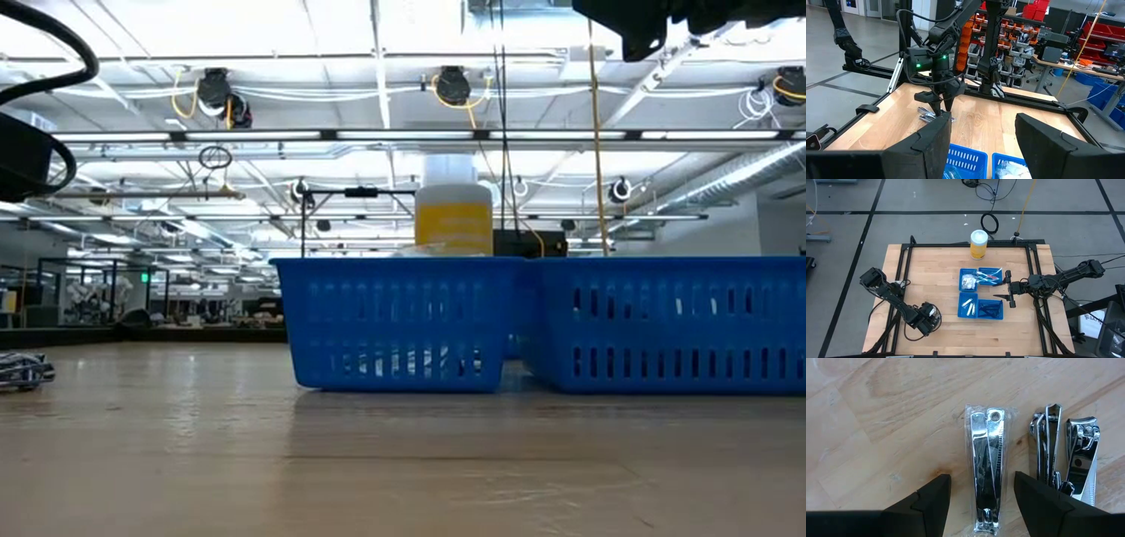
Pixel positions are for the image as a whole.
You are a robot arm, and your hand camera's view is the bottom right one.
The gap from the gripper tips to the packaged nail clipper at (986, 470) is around 0.016 m.
